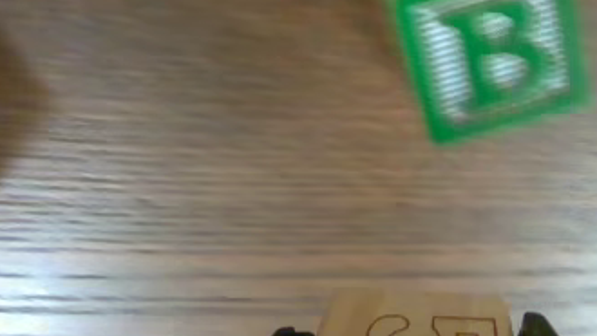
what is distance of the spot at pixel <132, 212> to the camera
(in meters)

0.153

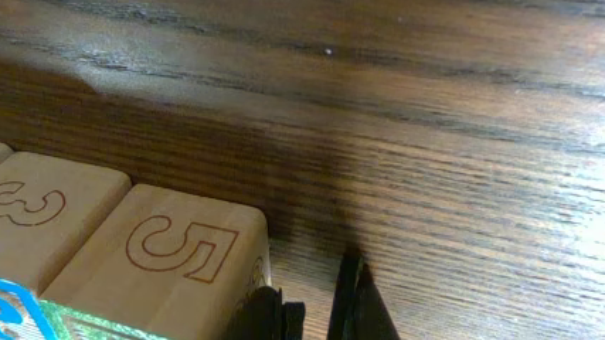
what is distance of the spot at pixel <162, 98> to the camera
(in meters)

0.080

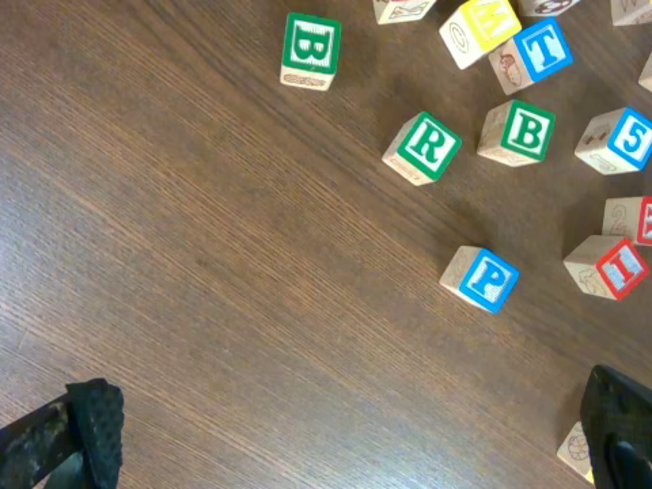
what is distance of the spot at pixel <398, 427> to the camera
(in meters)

0.292

